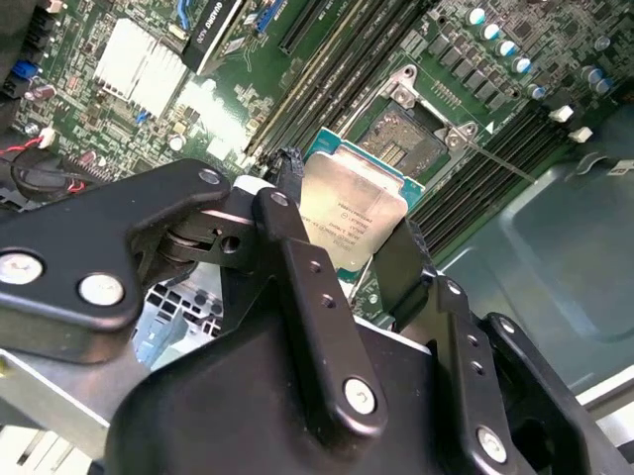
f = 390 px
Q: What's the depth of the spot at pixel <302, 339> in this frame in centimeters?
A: Maybe 7.1 cm.
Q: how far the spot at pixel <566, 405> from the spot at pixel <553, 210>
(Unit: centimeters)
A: approx 19.3 cm
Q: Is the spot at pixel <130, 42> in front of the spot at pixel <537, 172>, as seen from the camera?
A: yep
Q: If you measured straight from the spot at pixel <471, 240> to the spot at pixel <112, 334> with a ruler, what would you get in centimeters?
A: ~27.9 cm
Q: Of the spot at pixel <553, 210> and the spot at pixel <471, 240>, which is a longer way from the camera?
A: The spot at pixel <471, 240> is the more distant one.
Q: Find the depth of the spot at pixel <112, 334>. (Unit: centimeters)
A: Roughly 6.0 cm from the viewpoint.
